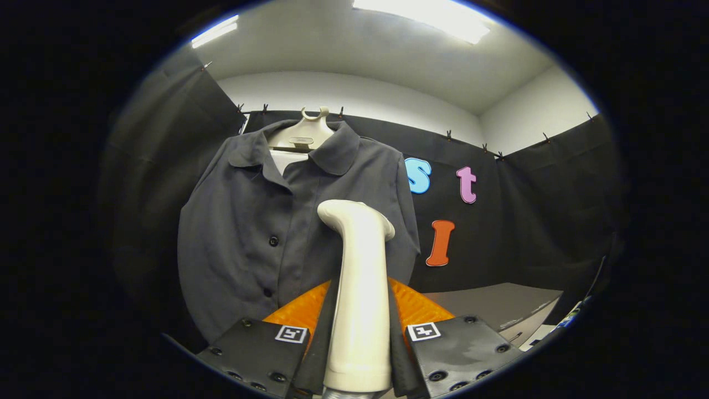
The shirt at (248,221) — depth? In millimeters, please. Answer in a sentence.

The range from the camera to the shirt at (248,221) is 257 mm.

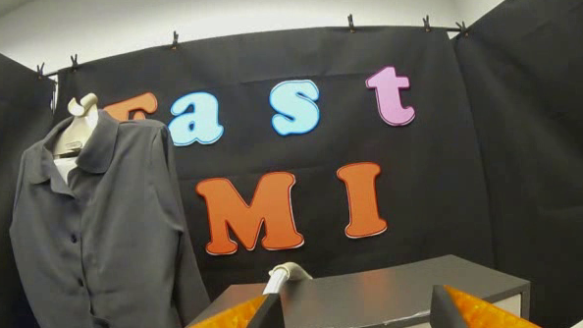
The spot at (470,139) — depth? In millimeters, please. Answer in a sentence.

The range from the camera to the spot at (470,139) is 1300 mm.

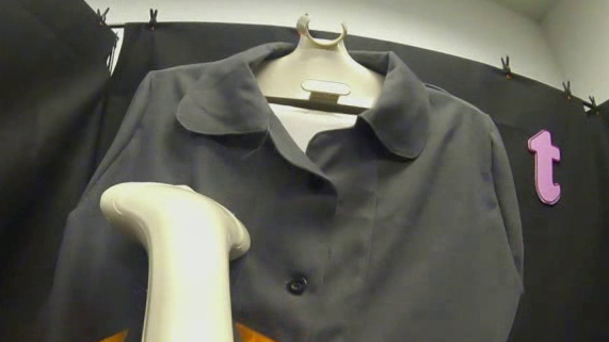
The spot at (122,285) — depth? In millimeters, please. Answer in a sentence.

The range from the camera to the spot at (122,285) is 247 mm.

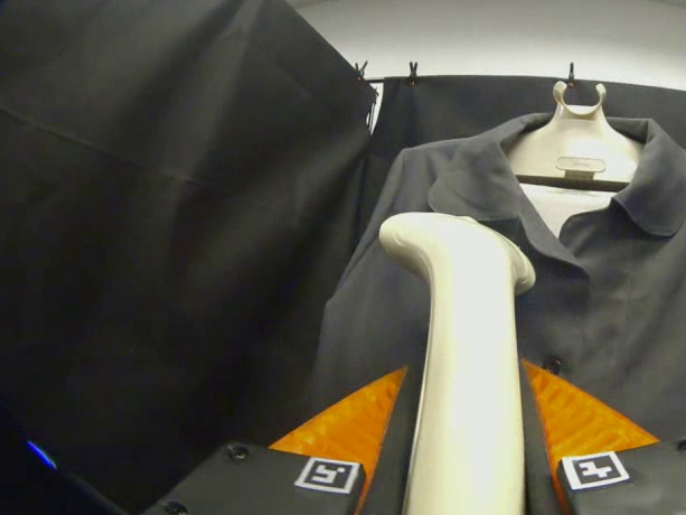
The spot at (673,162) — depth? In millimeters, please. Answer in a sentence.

The range from the camera to the spot at (673,162) is 221 mm.

